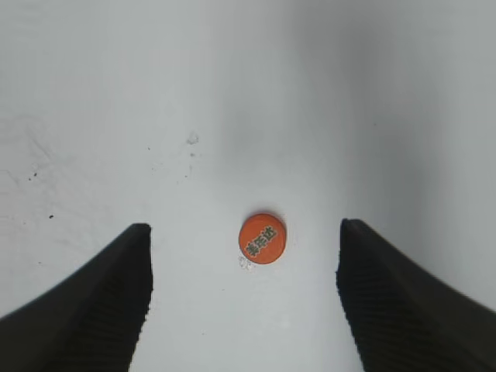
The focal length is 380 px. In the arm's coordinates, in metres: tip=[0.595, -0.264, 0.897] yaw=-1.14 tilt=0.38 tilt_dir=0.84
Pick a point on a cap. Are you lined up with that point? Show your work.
Cap: at (261, 238)
Going straight down, the gripper lands at: (271, 198)
Offset right in the image ≈ -0.005 m
Offset up in the image ≈ -0.023 m
Image right, in the arm's axes = (cos(yaw), sin(yaw)) = (cos(-1.14), sin(-1.14)) = (0.418, -0.909)
Image up, in the arm's axes = (-sin(yaw), cos(yaw)) = (0.909, 0.418)
Move = offset right × image right + offset up × image up = -0.005 × (0.418, -0.909) + (-0.023) × (0.909, 0.418) = (-0.023, -0.005) m
New position = tip + move = (0.595, -0.264) + (-0.023, -0.005) = (0.572, -0.269) m
Distance to move = √((-0.023)² + (-0.005)²) = 0.024 m
Lined up (within 0.02 m)? 0.024 ≥ 0.02, so no
